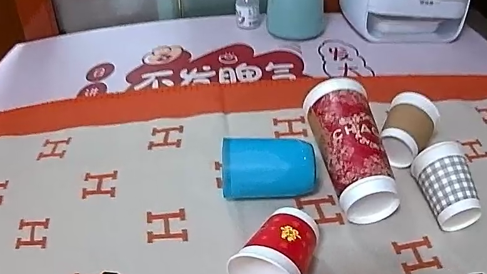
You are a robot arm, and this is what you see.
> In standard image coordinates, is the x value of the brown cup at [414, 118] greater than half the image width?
yes
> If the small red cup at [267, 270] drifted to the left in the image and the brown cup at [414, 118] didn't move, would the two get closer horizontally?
no
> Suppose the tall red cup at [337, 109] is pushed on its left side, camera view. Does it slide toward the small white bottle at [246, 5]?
no
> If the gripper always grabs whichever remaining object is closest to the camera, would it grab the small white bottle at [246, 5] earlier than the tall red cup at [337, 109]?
no
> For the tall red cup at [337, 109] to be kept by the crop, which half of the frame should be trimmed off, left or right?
left
